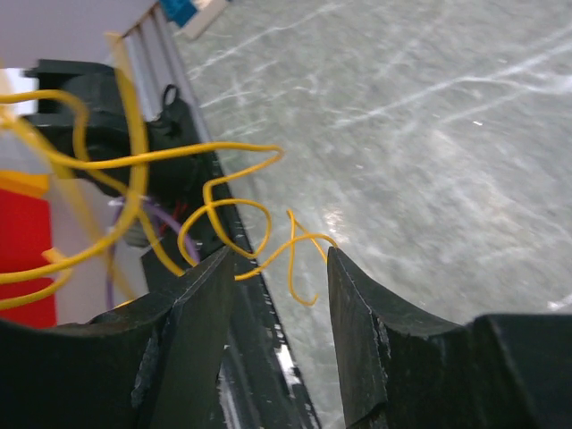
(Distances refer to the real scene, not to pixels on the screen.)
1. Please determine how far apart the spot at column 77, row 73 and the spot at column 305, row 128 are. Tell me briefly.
185 mm
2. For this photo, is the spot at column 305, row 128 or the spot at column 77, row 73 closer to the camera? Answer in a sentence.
The spot at column 77, row 73 is closest.
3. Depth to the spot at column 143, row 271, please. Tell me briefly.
Close to 370 mm.
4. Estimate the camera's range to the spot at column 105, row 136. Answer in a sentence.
It's roughly 256 mm from the lens.
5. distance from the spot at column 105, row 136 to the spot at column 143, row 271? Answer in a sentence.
I'd say 165 mm.
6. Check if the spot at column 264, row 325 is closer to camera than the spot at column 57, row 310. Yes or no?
Yes
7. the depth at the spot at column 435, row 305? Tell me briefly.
233 mm or so.
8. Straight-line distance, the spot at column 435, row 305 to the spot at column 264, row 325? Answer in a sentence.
It comes to 134 mm.
